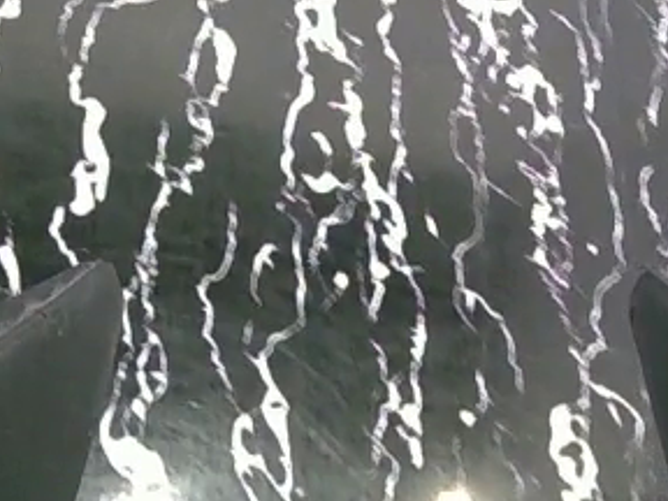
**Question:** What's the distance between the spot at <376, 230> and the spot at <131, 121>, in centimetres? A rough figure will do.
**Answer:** approximately 13 cm

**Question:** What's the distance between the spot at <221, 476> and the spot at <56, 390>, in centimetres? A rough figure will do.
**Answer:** approximately 27 cm

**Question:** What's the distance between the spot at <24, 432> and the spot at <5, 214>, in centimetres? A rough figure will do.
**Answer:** approximately 28 cm

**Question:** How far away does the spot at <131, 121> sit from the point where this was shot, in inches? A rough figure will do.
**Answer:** approximately 16 in

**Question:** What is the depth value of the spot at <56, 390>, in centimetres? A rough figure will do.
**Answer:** approximately 13 cm

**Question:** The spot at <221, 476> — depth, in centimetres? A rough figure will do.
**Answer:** approximately 39 cm

